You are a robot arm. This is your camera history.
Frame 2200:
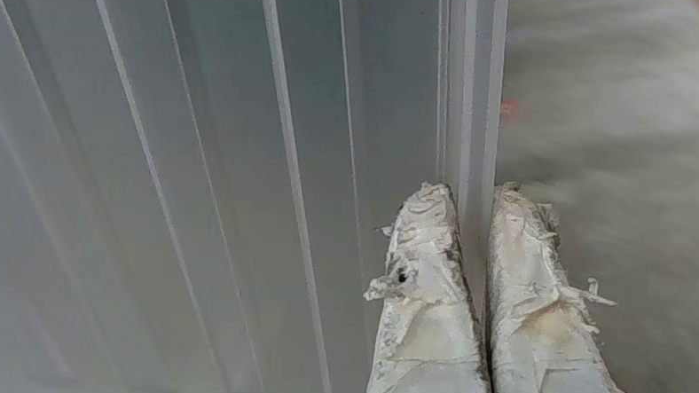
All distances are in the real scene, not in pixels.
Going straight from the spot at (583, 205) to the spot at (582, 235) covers 6.2 centimetres.
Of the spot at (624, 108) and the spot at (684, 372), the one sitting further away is the spot at (624, 108).
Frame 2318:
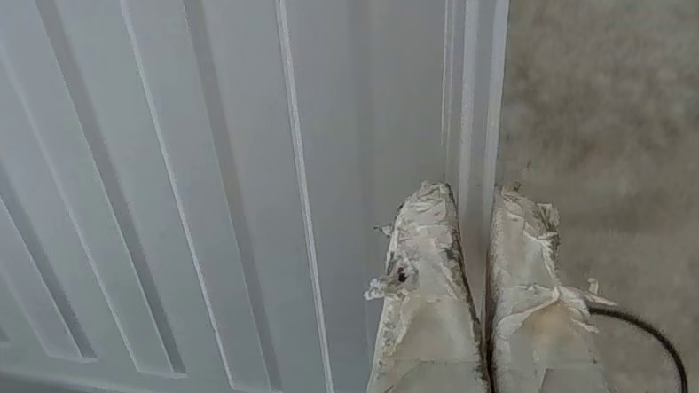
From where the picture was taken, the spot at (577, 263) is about 49.6 centimetres away.
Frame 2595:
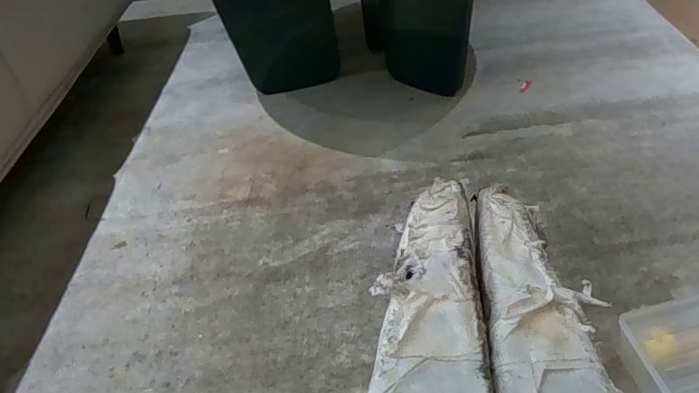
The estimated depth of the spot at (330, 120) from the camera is 143.7 centimetres.
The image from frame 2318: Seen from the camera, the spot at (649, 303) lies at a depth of 48.8 centimetres.
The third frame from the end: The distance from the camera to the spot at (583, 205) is 86.5 centimetres.
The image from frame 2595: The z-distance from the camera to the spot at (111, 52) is 197.5 centimetres.
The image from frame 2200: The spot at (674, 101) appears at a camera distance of 99.3 centimetres.
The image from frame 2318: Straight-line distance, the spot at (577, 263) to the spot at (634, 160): 10.4 centimetres.
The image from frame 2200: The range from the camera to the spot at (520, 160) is 94.5 centimetres.
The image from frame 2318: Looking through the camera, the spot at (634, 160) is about 47.7 centimetres away.
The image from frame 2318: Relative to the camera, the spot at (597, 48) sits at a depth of 47.4 centimetres.
